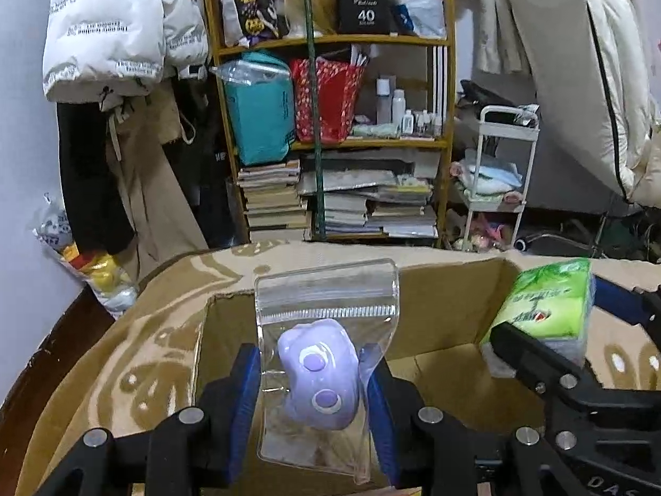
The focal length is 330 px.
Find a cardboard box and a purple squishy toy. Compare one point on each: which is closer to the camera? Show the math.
Cardboard box: pixel (435, 349), depth ≈ 30.1 cm
Purple squishy toy: pixel (319, 357), depth ≈ 10.8 cm
Compare the depths: 10.8 < 30.1
Answer: purple squishy toy
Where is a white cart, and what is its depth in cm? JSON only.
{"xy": [523, 133], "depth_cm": 70.4}
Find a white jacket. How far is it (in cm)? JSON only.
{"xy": [123, 17], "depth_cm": 44.8}
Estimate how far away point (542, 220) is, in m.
1.256
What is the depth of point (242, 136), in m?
0.886
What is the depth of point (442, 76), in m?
0.925
